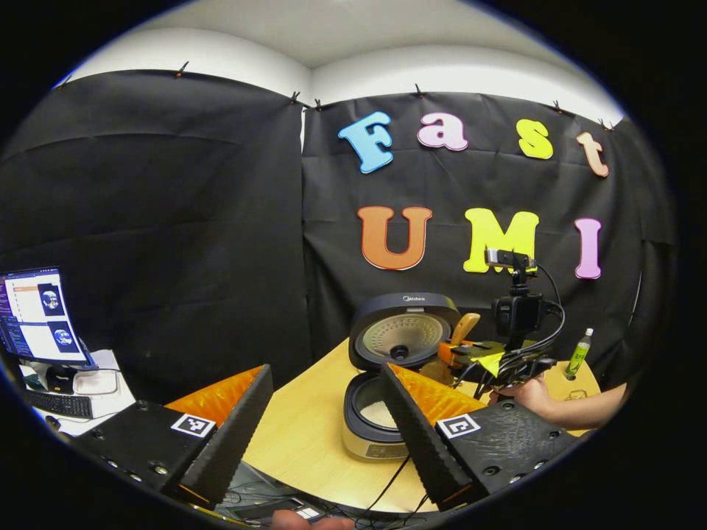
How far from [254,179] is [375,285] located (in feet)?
2.398

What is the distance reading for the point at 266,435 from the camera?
37.1 cm

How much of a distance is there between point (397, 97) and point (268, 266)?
111.5cm

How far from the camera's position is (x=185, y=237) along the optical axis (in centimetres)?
67.0

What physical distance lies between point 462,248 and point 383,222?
0.355 metres

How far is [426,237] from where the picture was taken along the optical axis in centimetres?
93.1

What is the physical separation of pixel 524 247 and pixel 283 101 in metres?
1.331

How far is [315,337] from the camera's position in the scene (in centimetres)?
115.1

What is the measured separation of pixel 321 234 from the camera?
3.520 feet

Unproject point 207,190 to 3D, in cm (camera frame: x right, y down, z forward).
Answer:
(-52.9, -31.7, 70.1)

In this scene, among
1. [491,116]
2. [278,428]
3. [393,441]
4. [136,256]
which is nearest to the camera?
[393,441]

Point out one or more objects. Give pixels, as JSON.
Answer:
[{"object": "laptop", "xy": [35, 315]}]

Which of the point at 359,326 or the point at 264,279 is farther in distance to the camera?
the point at 264,279

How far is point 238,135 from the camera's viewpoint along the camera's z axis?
74.4cm

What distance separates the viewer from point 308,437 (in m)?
0.383

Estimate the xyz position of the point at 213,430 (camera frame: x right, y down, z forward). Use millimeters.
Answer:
(-51, 72, 55)

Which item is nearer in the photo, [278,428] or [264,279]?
[278,428]

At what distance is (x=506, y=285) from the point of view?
80.9 cm
